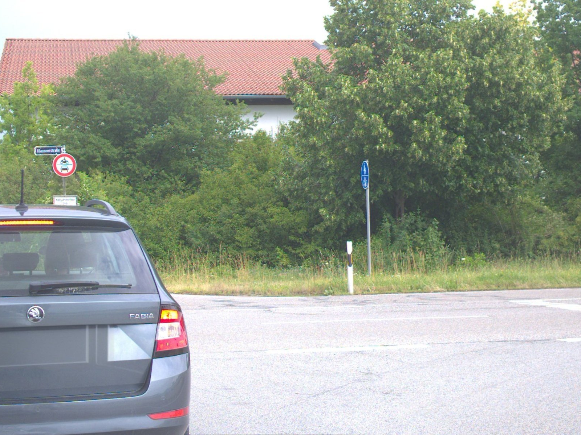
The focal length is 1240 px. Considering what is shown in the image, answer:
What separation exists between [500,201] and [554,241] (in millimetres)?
2740

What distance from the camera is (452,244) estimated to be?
3247 cm

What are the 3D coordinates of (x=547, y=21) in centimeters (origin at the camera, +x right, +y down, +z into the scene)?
(818, -623, 3981)

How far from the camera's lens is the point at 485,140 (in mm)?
32706

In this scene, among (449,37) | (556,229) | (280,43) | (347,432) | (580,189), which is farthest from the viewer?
(280,43)

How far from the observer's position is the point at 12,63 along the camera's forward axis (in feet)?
174

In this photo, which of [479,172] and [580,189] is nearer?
[479,172]

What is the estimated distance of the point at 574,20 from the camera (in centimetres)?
4045

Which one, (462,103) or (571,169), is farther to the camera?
(571,169)

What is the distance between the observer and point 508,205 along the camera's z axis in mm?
34415

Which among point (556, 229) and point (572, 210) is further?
point (572, 210)

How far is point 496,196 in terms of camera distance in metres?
33.2

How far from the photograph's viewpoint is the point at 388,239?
32047 mm

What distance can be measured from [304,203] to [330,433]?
2708cm

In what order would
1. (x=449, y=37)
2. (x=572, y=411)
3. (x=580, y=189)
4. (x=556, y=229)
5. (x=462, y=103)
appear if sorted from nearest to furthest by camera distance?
(x=572, y=411)
(x=462, y=103)
(x=449, y=37)
(x=556, y=229)
(x=580, y=189)

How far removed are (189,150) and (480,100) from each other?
1052 centimetres

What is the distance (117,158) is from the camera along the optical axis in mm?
38560

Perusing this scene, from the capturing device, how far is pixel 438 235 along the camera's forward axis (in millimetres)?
32194

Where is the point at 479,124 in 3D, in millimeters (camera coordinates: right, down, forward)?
(4867, -2397, 32110)

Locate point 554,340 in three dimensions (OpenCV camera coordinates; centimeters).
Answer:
(277, 128, 1308)

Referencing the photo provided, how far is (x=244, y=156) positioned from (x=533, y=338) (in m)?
27.6

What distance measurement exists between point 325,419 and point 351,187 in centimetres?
2456

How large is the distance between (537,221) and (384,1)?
843 centimetres
